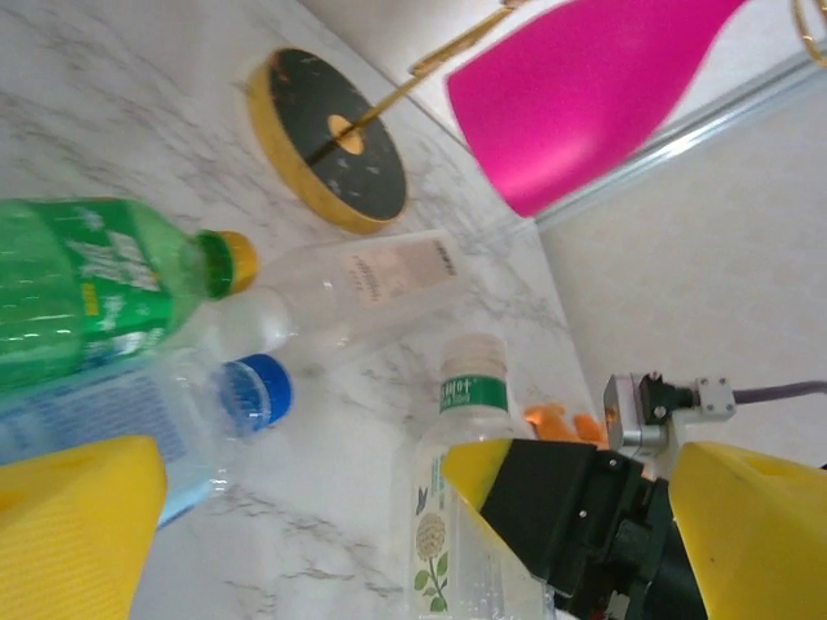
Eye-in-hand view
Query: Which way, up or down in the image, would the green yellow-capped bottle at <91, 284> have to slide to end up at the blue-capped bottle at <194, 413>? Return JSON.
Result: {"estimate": "down"}
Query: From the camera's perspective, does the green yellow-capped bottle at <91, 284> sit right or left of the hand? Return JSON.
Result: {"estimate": "left"}
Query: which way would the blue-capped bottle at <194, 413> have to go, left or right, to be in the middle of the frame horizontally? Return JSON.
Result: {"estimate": "right"}
